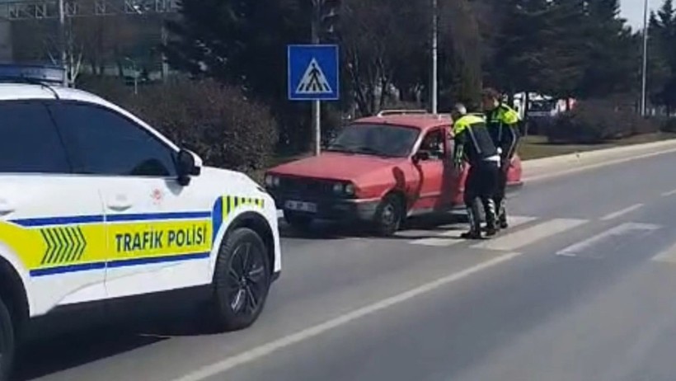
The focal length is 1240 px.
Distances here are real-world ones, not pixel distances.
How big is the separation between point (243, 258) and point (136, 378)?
180cm

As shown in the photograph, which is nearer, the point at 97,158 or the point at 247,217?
the point at 97,158

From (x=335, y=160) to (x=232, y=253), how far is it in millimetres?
7182

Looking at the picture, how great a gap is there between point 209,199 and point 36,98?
1659mm

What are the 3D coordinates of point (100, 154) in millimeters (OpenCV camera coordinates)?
(-1492, -225, 7750)

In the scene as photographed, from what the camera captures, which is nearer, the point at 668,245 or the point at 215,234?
the point at 215,234

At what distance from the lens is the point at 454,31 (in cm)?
4150

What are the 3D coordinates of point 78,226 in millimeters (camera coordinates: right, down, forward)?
(-1533, 212, 7305)

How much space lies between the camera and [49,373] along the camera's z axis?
25.2 feet

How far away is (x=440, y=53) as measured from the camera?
4347 cm

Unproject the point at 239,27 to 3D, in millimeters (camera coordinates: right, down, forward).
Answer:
(-3257, -5383, 40844)

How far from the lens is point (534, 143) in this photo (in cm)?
5647

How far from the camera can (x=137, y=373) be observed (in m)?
7.67

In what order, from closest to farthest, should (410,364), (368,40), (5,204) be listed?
1. (5,204)
2. (410,364)
3. (368,40)

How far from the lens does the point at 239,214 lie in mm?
9031

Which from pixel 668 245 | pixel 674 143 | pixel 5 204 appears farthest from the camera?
pixel 674 143

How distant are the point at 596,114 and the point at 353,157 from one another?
46214mm

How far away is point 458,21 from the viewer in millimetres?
41281

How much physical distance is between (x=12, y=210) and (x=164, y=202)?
1.50 meters

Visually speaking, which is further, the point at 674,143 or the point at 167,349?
the point at 674,143

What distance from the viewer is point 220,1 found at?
136 ft

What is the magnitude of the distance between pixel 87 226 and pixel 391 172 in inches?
330

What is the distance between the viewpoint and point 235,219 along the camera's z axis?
8992mm
